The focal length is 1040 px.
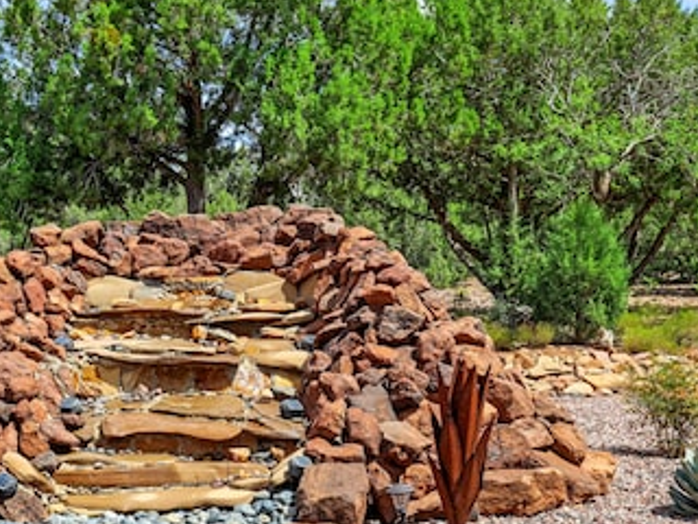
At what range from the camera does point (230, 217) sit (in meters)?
10.1

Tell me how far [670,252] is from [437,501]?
22738 millimetres

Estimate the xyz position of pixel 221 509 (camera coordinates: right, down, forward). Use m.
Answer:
(-0.74, 1.45, 5.96)

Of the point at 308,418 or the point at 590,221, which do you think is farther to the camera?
the point at 590,221

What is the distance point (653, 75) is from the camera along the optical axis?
17.0 m

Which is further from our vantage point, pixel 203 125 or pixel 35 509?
pixel 203 125

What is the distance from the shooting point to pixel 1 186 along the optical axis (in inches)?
637

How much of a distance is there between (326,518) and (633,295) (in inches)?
709

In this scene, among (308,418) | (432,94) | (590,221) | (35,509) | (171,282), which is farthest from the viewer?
(432,94)

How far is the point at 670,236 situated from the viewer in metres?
25.9

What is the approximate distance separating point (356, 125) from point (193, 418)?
955cm

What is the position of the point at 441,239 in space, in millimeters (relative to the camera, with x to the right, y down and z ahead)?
(2297, -563, 26707)

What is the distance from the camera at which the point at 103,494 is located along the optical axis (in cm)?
612

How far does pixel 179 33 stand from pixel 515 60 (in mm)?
5185

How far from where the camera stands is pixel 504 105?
54.5 feet

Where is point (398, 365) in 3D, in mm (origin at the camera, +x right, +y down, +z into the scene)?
(317, 685, 6907)

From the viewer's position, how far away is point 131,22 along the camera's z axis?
16036 millimetres

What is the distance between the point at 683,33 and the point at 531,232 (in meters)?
4.24

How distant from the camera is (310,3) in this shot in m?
16.7

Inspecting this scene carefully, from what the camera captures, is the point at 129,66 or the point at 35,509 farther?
the point at 129,66

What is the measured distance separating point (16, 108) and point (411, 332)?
1136 centimetres

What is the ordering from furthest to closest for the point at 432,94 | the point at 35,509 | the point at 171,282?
the point at 432,94
the point at 171,282
the point at 35,509

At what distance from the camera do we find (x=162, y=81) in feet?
52.9
